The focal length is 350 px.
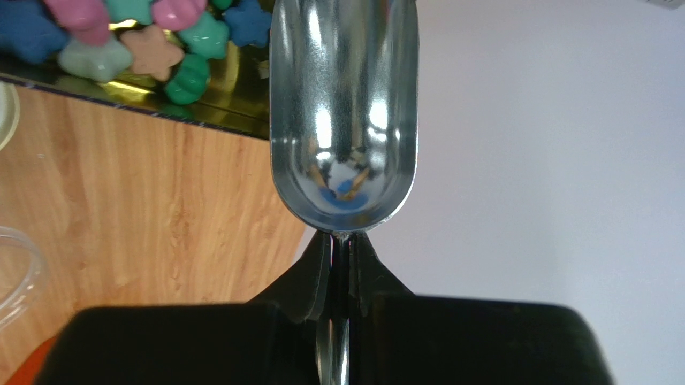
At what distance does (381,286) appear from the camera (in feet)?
0.26

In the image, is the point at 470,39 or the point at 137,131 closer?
the point at 137,131

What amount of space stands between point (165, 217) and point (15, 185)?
15.1 cm

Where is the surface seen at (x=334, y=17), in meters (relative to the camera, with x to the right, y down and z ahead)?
(-0.001, -0.055, 0.110)

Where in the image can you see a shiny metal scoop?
(344, 105)

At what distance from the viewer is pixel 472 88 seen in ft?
1.60

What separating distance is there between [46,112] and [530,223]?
22.33 inches

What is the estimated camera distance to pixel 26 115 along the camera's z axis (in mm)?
210

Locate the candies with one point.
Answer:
[148,48]

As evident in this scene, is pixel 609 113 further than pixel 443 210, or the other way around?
pixel 443 210

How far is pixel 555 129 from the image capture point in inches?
17.72

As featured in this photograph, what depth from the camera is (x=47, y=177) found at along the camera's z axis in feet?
0.80

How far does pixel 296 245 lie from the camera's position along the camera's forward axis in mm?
825

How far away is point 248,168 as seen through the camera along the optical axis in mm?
449

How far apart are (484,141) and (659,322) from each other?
1.117 feet

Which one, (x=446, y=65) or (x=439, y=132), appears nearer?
(x=446, y=65)

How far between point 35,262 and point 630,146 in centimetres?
62.4

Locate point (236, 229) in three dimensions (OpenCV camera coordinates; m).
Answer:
(-0.155, 0.057, 0.525)

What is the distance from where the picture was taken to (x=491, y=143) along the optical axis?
501mm
